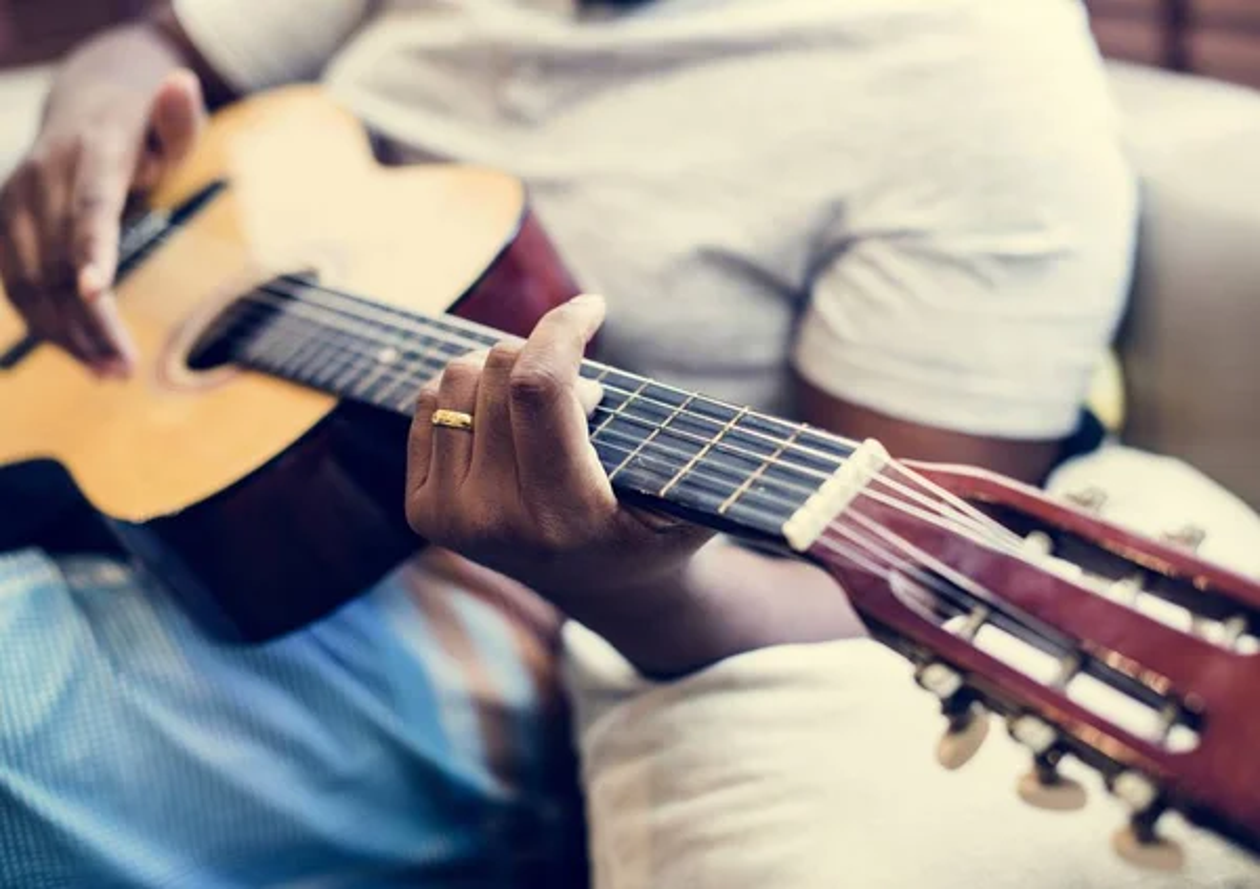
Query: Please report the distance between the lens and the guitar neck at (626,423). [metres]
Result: 0.807m, roughly.
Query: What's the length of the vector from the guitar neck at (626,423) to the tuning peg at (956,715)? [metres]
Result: That's roughly 0.212m.
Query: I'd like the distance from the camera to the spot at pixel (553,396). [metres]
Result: Around 0.750m.
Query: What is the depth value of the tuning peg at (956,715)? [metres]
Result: Roughly 0.698m.
